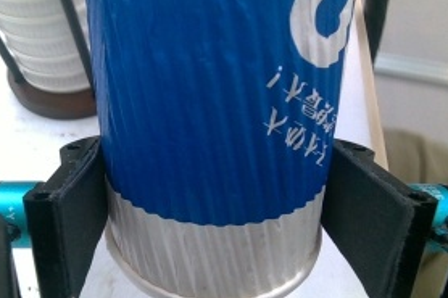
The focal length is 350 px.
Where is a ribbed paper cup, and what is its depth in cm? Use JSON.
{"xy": [219, 37], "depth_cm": 5.9}
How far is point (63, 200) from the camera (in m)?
0.072
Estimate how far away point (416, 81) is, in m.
1.056
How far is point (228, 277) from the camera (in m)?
0.082
